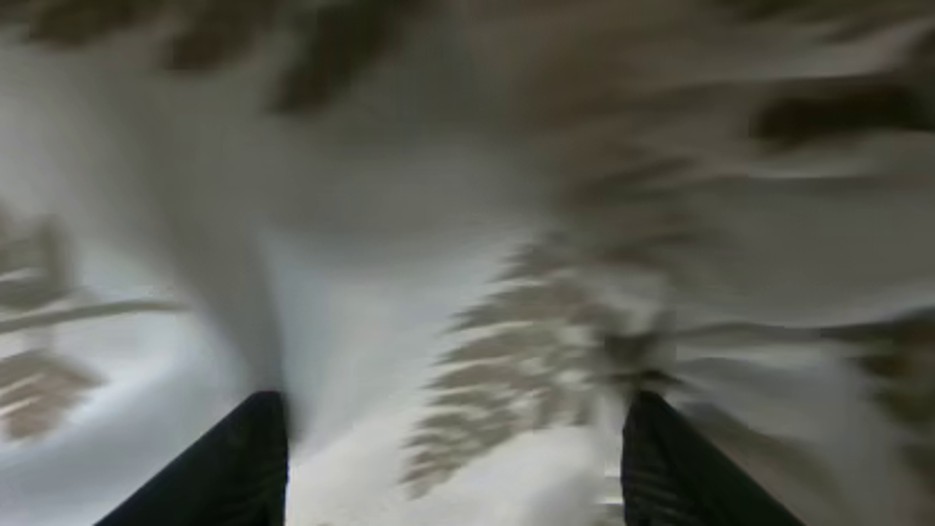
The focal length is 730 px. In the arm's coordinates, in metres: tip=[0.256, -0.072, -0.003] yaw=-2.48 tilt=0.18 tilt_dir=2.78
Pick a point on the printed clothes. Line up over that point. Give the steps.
Printed clothes: at (416, 232)
Where the gripper would land: (448, 411)
Gap right in the image ≈ -0.004 m
Gap up in the image ≈ 0.029 m
Image right, in the arm's axes = (cos(yaw), sin(yaw)) = (cos(-2.48), sin(-2.48)) = (-0.789, -0.614)
Image up, in the arm's axes = (-sin(yaw), cos(yaw)) = (0.614, -0.789)
Move = gap right · image right + gap up · image up = -0.004 · (-0.789, -0.614) + 0.029 · (0.614, -0.789) = (0.021, -0.020) m
Goal = tip + move = (0.256, -0.072) + (0.021, -0.020) = (0.277, -0.092) m
Distance to move = √(0.021² + (-0.020)²) = 0.029 m
Lined up before moving (within 0.02 m)? 0.029 ≥ 0.02, so no
